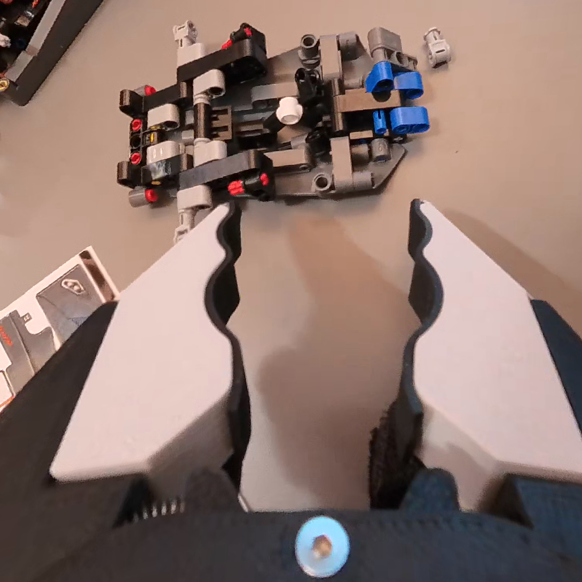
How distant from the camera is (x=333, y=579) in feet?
0.165

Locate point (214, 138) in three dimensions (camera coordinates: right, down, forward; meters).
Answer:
(-0.030, -0.066, 0.178)

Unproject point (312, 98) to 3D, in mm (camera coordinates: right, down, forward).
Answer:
(10, -80, 168)

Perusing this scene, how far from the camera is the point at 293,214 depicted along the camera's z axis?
18.0cm

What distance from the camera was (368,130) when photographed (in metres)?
0.171

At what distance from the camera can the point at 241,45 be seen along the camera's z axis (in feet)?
0.536

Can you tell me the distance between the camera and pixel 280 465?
6.58 inches

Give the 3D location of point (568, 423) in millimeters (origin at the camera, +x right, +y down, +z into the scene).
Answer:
(44, 20, 66)

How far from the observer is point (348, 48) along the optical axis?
0.561ft

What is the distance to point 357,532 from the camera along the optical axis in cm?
5.3

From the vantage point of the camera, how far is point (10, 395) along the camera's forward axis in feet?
0.635

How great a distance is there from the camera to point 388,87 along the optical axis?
0.160 metres
